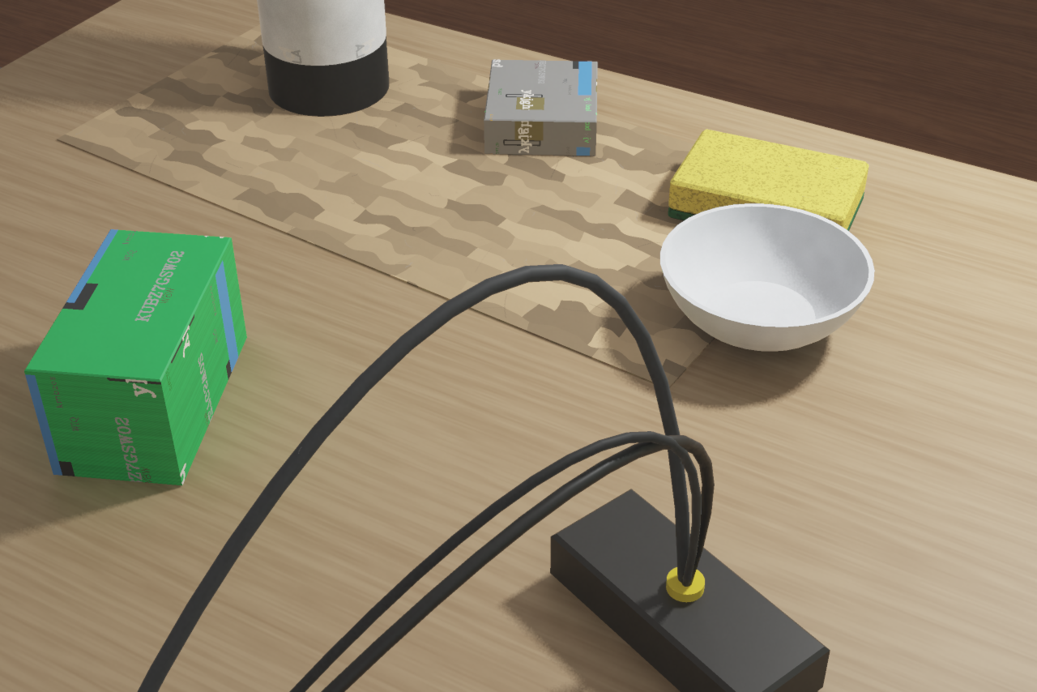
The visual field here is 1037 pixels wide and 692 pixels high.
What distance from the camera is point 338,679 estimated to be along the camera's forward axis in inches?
16.71

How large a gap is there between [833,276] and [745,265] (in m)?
0.053

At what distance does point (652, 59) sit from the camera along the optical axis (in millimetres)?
2777

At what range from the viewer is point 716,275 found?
0.863 metres

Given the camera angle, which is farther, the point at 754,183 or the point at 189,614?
the point at 754,183

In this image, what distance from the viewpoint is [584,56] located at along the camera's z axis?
2789 mm

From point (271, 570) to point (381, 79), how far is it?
0.456 metres

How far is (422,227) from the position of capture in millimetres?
920

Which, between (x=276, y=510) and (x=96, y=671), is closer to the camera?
(x=96, y=671)

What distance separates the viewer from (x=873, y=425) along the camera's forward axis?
30.46 inches

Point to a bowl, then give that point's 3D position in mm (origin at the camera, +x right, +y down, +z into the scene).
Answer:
(766, 275), at (147, -42, 866)

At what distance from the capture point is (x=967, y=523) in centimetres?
71.7

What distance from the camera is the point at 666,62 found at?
2.767 metres

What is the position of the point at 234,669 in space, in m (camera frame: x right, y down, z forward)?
(-0.126, 0.144, 0.649)

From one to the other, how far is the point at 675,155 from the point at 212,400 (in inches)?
14.78

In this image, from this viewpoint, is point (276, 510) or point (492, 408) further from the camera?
point (492, 408)

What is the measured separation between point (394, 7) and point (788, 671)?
8.245 feet

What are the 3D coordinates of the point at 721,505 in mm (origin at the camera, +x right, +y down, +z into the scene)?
(101, 80, 728)
